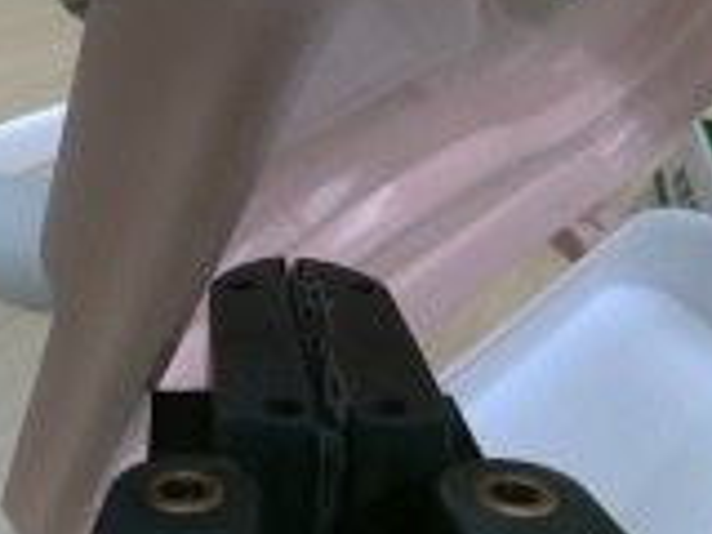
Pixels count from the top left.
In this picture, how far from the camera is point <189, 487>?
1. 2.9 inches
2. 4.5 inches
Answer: 1
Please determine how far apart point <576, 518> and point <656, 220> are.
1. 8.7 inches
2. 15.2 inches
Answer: 1
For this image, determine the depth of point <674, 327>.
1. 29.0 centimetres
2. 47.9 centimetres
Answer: 1
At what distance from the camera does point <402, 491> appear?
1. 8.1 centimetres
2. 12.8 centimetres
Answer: 1
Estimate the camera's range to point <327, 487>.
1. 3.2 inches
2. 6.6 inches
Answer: 1
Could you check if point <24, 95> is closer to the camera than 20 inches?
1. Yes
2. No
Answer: 1
